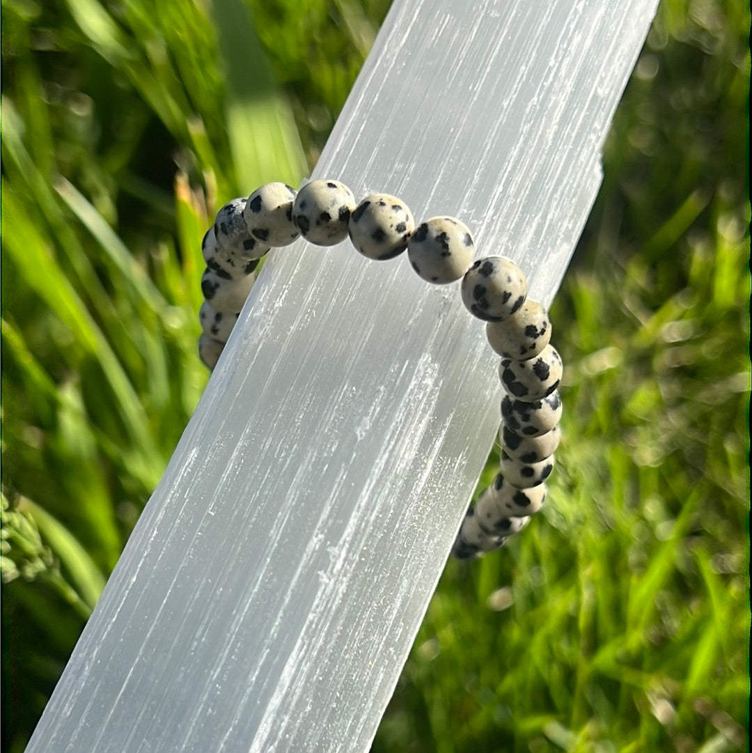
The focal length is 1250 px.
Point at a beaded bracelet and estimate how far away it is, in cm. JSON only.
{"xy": [436, 267], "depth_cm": 14.6}
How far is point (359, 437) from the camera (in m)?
0.148
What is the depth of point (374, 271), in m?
0.155
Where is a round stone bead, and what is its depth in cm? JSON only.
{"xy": [441, 250], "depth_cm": 14.6}
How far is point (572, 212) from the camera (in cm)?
16.4
